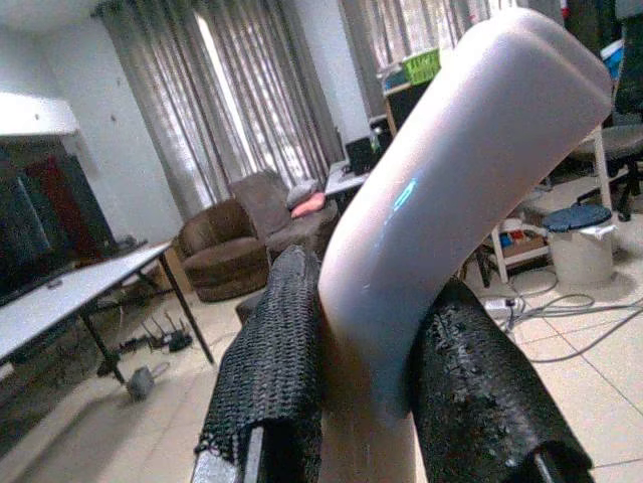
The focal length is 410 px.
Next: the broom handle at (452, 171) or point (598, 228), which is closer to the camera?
The broom handle at (452, 171)

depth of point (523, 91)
6 cm

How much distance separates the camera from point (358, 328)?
7 cm

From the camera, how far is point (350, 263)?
7 cm

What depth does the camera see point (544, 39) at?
6 cm

